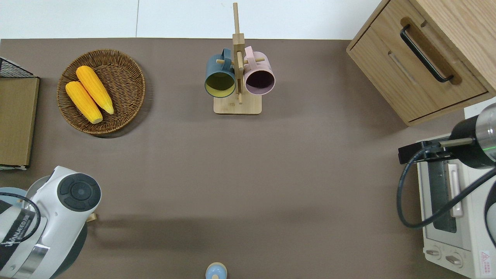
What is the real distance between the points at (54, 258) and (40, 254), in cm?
2.1
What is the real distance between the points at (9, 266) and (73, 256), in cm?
8.1
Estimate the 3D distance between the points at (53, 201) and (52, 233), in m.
0.05
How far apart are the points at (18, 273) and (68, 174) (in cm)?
15.6
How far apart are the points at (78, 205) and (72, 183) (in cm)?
4.0
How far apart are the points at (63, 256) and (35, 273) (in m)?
0.04
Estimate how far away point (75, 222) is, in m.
0.44
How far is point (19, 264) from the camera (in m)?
0.40
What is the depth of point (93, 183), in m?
0.48
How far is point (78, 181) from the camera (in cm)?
45.6
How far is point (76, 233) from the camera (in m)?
0.45
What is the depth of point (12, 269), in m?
0.40
